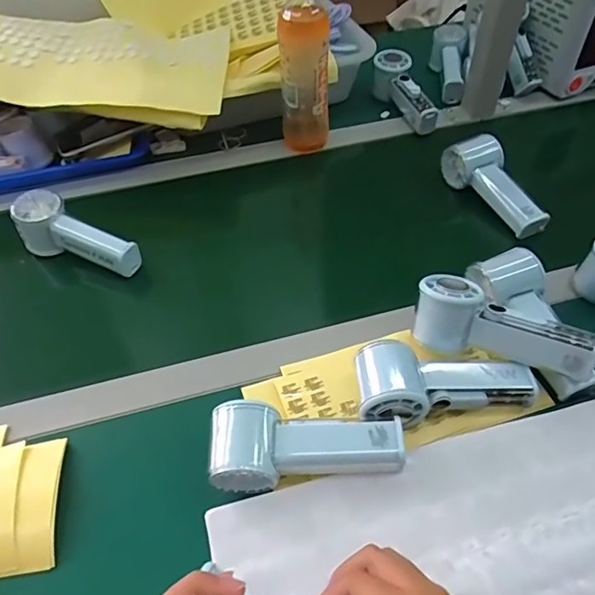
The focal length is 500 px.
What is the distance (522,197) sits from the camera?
590mm

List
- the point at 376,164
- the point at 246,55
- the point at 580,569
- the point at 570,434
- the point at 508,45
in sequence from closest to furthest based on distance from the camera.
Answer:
the point at 580,569, the point at 570,434, the point at 508,45, the point at 246,55, the point at 376,164

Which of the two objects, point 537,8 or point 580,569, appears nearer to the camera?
point 580,569

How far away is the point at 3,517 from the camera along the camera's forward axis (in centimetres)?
38.7

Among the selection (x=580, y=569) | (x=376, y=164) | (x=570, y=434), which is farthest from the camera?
(x=376, y=164)

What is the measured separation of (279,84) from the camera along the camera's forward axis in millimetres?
660

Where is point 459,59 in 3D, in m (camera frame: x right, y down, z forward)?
(0.253, -0.371, 0.775)

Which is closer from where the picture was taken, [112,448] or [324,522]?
[324,522]

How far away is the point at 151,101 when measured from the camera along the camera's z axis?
24.41 inches

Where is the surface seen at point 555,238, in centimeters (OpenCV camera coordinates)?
(38.6, -8.9, 74.6)

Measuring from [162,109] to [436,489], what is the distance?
52.6cm

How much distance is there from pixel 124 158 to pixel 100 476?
1.488 ft

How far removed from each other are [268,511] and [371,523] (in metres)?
0.079

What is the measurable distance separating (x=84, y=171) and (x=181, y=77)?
18.6 cm

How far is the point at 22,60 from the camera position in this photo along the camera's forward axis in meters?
0.656

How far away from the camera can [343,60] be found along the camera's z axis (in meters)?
0.748

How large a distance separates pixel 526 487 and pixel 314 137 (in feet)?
1.647

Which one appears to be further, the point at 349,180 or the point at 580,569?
the point at 349,180

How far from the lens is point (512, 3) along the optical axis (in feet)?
2.032

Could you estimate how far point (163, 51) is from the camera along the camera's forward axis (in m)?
0.681

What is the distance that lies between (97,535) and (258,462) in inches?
5.61

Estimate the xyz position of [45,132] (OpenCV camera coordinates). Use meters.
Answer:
(-0.350, -0.229, 0.692)

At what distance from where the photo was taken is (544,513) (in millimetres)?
374
